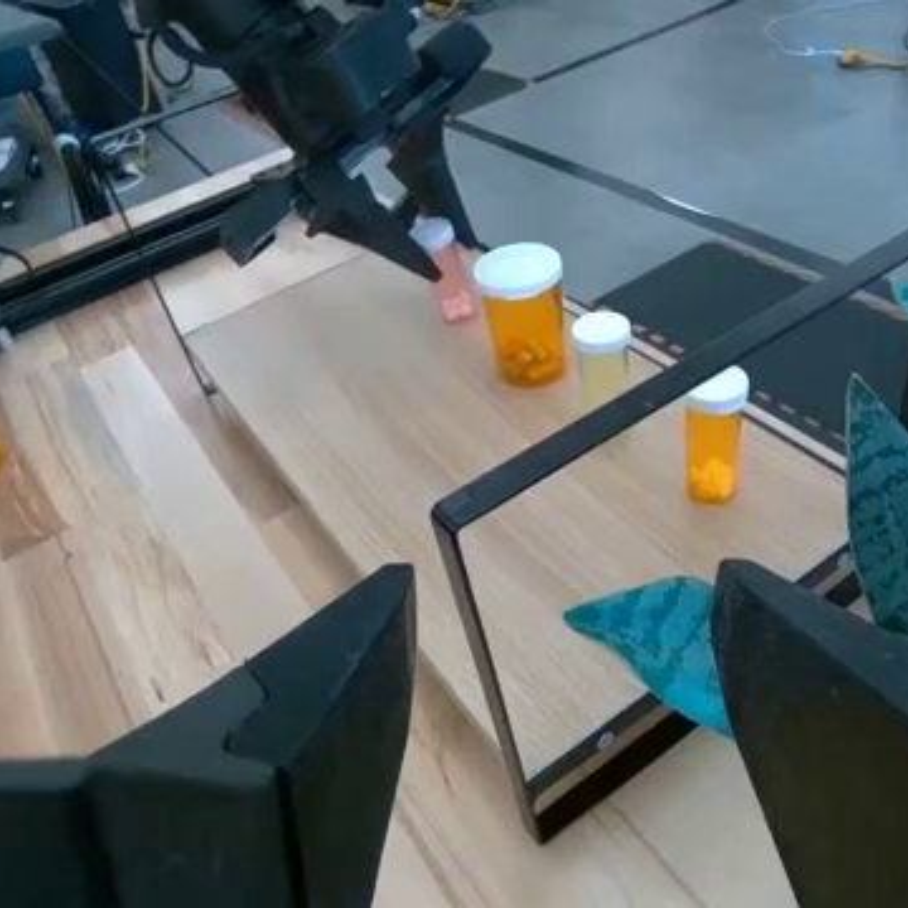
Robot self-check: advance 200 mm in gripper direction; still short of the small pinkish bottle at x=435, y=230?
yes
